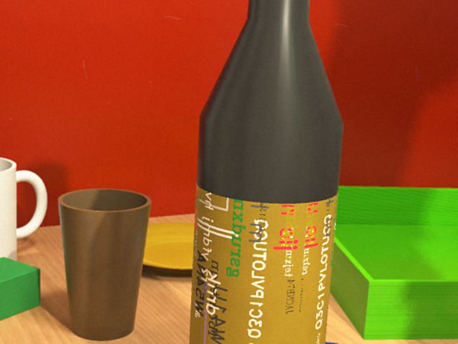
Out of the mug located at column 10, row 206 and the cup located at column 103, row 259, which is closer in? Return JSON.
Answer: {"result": "cup"}
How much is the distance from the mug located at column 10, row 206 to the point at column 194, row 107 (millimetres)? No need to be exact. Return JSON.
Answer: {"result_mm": 276}
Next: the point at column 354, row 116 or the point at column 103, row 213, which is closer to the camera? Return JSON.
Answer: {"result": "point at column 103, row 213"}
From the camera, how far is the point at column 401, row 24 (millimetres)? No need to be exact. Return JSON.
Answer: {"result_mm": 988}
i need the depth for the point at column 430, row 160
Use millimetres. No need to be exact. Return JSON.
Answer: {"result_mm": 1063}
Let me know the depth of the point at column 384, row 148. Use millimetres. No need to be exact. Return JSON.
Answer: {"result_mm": 1020}
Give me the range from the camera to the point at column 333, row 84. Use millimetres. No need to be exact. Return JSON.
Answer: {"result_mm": 960}
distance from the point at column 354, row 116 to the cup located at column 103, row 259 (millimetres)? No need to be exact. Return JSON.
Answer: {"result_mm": 530}
